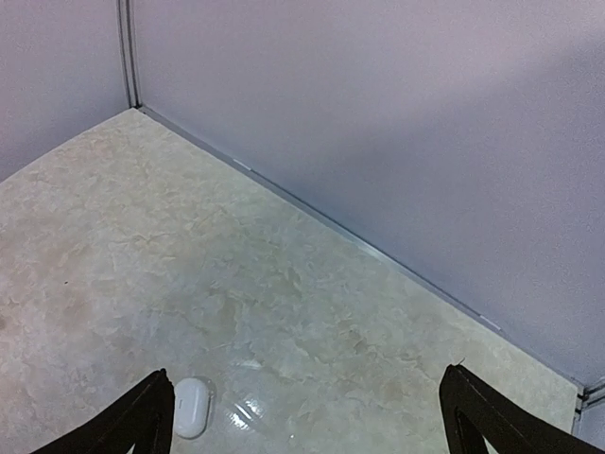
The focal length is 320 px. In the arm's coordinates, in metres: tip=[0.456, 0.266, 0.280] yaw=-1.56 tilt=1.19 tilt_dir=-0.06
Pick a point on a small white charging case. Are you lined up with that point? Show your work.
Small white charging case: pixel (192, 394)
Going straight down, the gripper lands at: (266, 447)
Gap right in the picture ≈ -0.081 m
Gap up in the picture ≈ 0.049 m
Picture right, in the arm's axes = (cos(yaw), sin(yaw)) = (cos(-1.56), sin(-1.56)) = (0.011, -1.000)
Picture up, in the arm's axes = (-sin(yaw), cos(yaw)) = (1.000, 0.011)
Move = gap right * picture right + gap up * picture up = -0.081 * (0.011, -1.000) + 0.049 * (1.000, 0.011) = (0.048, 0.082) m
New position = tip + move = (0.456, 0.266) + (0.048, 0.082) = (0.504, 0.348) m
Length of the move = sqrt(0.048^2 + 0.082^2) = 0.095 m
Lined up (within 0.02 m)? 0.095 >= 0.02, so no
